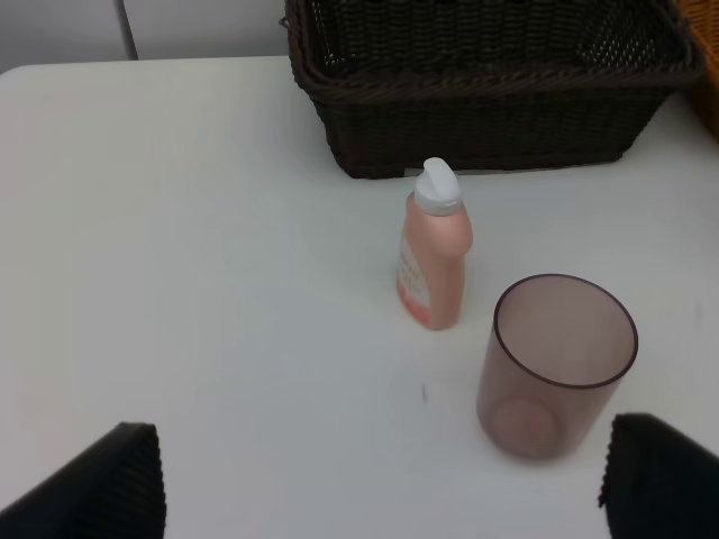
Prompt: Quick one: depth of the dark basket seen at (x=484, y=124) in millimetres? Tell me briefly.
Response: The camera sees the dark basket seen at (x=484, y=124) at a depth of 511 mm.

Prompt: Quick one: depth of the pink bottle seen at (x=433, y=257) in millimetres? Tell me briefly.
Response: The camera sees the pink bottle seen at (x=433, y=257) at a depth of 415 mm.

Prompt: Quick one: depth of pixel (x=684, y=307) in millimetres? Tell me briefly.
Response: The camera sees pixel (x=684, y=307) at a depth of 478 mm.

Prompt: Quick one: depth of pixel (x=658, y=275) in millimetres? Tell me briefly.
Response: The camera sees pixel (x=658, y=275) at a depth of 496 mm.

Prompt: Quick one: depth of pixel (x=610, y=271) in millimetres? Tell me briefly.
Response: The camera sees pixel (x=610, y=271) at a depth of 498 mm.

